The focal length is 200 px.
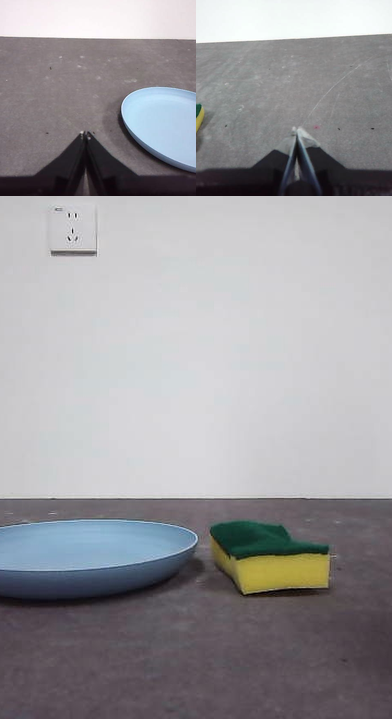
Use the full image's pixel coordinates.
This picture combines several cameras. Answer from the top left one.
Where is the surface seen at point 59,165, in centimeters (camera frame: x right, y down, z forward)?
(-1.7, 3.0, 8.6)

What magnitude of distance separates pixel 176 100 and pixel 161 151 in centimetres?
14.7

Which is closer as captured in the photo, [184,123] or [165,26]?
[184,123]

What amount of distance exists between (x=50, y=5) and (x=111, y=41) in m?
0.249

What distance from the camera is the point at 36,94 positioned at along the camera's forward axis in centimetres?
38.8

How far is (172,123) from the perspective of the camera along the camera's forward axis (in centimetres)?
34.2

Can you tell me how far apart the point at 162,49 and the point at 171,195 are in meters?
0.704

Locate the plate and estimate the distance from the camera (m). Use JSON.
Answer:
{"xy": [173, 127], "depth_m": 0.333}

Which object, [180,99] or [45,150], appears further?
[180,99]

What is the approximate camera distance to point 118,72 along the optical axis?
20.20 inches

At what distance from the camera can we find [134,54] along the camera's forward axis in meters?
0.644

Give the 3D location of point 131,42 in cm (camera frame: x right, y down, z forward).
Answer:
(12.7, -20.9, 75.0)

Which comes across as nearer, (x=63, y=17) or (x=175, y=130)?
(x=175, y=130)

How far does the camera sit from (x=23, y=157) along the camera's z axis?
25.4 cm

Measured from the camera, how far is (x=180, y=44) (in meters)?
0.771

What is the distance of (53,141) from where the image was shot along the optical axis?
285mm

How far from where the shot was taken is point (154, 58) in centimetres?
62.1
